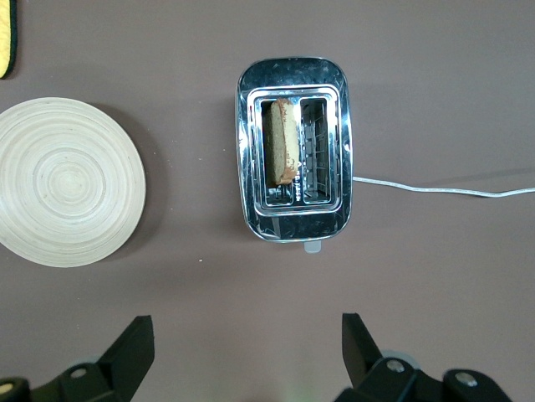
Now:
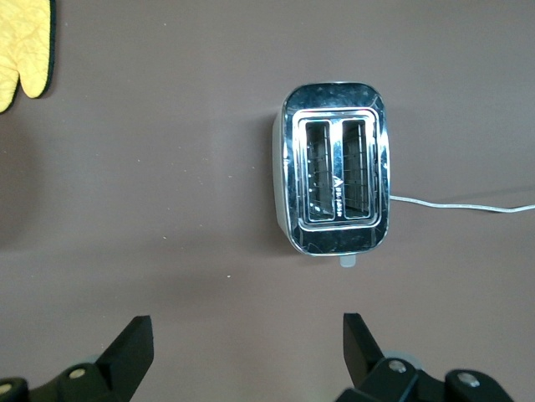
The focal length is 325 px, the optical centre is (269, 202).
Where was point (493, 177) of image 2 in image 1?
[480, 159]
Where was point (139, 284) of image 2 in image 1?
[111, 267]
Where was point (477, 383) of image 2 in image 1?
on the gripper
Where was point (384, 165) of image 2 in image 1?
[346, 146]
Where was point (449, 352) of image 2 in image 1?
[428, 340]
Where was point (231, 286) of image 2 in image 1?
[203, 271]
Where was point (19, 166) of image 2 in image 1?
out of view
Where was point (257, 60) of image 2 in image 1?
[227, 37]
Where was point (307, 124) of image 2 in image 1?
[263, 103]
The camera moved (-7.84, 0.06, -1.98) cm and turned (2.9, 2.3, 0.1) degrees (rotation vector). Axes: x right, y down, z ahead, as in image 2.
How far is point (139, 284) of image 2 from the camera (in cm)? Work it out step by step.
Match in image 1: (111, 267)
Lens distortion: small
Corrected for the turn = (111, 267) rotated by (-2.9, -2.3, -0.1) degrees = (93, 286)
Parallax in x = 93 − 139 = -46 px
Pixels from centre = 93 − 269 = -176 px
Depth = (focal length × move right − pixels from centre × move ahead) / parallax = (325 × (-7.84) − (-176) × (-1.98)) / (-46) = (-2548 − 348.48) / (-46) = -2896.48 / (-46) = 63.0 cm
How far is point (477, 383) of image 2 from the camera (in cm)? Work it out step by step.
Match in image 1: it moves with the camera, so can't triangulate
Estimated depth ≈ 9.2 cm
